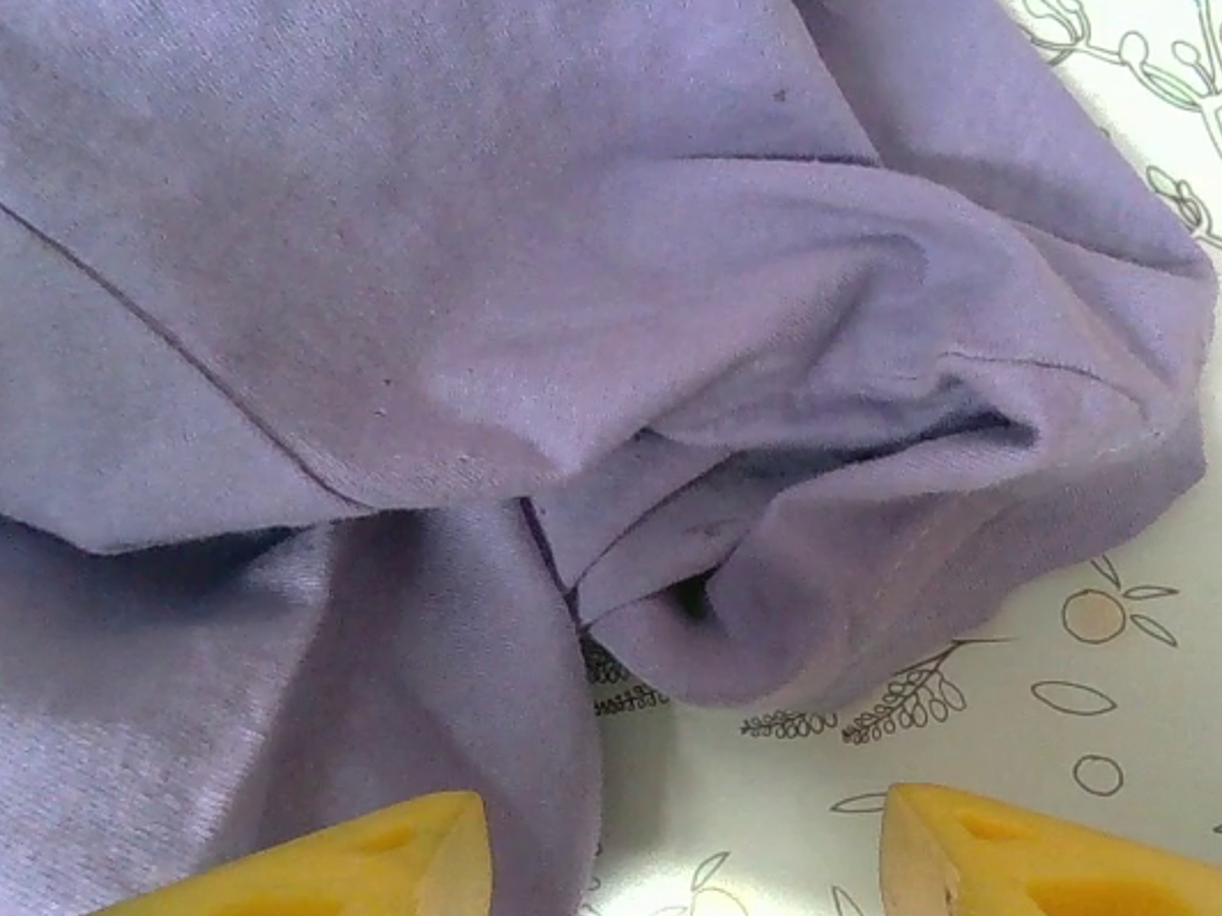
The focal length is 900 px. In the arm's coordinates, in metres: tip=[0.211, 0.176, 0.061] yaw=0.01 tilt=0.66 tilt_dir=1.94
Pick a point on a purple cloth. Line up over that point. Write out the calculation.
Purple cloth: at (424, 309)
Spot straight below the gripper: (767, 768)
Error right in the image: about -0.032 m
Error up in the image: about 0.061 m
Image right, in the arm's axes = (cos(yaw), sin(yaw)) = (cos(0.01), sin(0.01)) = (1.000, 0.010)
Image up, in the arm's axes = (-sin(yaw), cos(yaw)) = (-0.010, 1.000)
Move = error right * image right + error up * image up = -0.032 * (1.000, 0.010) + 0.061 * (-0.010, 1.000) = (-0.033, 0.061) m
New position = tip + move = (0.211, 0.176) + (-0.033, 0.061) = (0.178, 0.237) m
Length of the move = sqrt((-0.033)^2 + 0.061^2) = 0.069 m
Lined up to begin with (within 0.02 m)? 0.069 >= 0.02, so no
